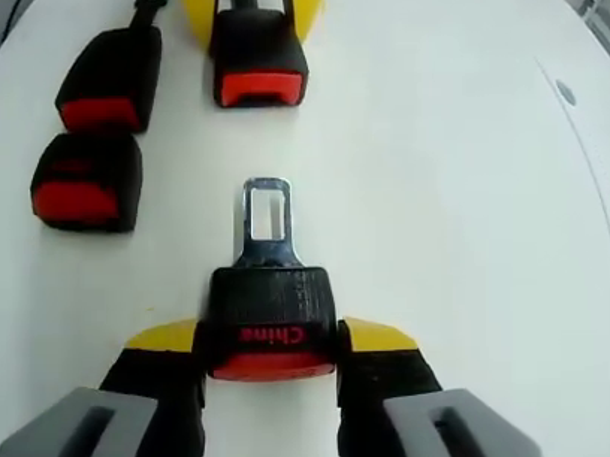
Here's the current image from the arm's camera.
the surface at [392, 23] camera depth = 23.4 centimeters
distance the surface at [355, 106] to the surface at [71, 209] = 17.2 centimeters
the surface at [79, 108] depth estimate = 12.0 centimeters
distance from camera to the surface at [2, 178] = 12.3 centimeters
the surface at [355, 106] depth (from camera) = 19.1 centimeters
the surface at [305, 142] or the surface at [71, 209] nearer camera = The surface at [71, 209]
